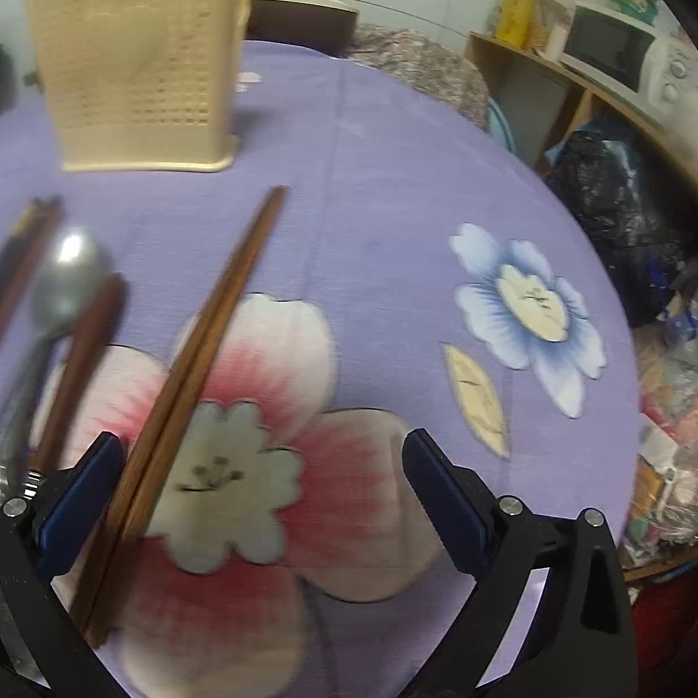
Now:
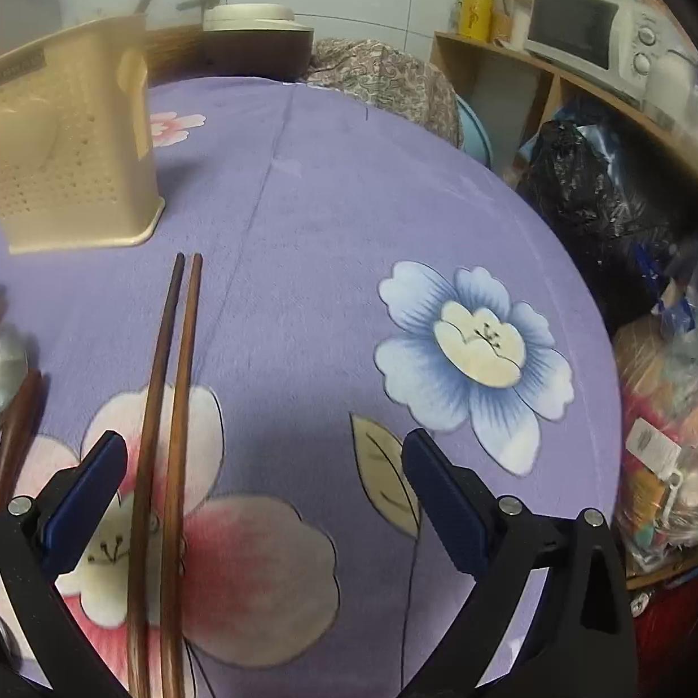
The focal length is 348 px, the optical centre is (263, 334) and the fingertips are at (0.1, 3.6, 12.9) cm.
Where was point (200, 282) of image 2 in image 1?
[290, 211]
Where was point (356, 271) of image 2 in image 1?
[429, 224]
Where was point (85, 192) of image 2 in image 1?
[173, 111]
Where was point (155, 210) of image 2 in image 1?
[230, 145]
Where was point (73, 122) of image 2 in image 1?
[179, 35]
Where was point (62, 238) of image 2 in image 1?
[131, 157]
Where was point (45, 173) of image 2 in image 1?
[132, 85]
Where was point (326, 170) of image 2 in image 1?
[389, 137]
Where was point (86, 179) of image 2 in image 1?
[178, 97]
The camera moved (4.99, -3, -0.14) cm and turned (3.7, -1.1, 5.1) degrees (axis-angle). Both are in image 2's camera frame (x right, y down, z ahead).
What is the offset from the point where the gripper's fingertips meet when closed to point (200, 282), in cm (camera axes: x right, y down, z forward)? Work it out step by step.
Match in image 1: (290, 211)
Lens distortion: small
Without the rotation = (290, 211) rotated by (-3.7, 1.1, -5.1) degrees = (286, 233)
Disparity in x = 286 − 200 = 86 px
Pixels from centre = 286 − 263 = 23 px
Depth = (focal length × move right − pixels from centre × move ahead) / disparity = (348 × 4.99 − 23 × (-0.14)) / 86 = (1736.52 − (-3.22)) / 86 = 1739.74 / 86 = 20.2 cm
Right of the camera = (x − centre x) × depth / focal length = (200 − 263) × 20.2 / 348 = -3.7 cm
Down from the camera = (y − centre y) × depth / focal length = (282 − 334) × 20.2 / 348 = -3.0 cm
From the fingertips = (right, down, depth) − fingertips = (-3.7, -3.0, 20.2) − (0.1, 3.6, 12.9) = (-3.8, -6.6, 7.3) cm
Would the fingertips close on that exact spot? no
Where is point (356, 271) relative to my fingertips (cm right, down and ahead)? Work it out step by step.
Match in image 1: (429, 224)
Lens distortion: too large to triangulate
Estimated depth ≈ 20.6 cm
Right of the camera ≈ 5.7 cm
Down from the camera ≈ -3.9 cm
From the fingertips = (right, down, depth) − fingertips = (5.7, -3.9, 20.6) − (0.1, 3.6, 12.9) = (5.6, -7.5, 7.7) cm
Would the fingertips close on that exact spot? no
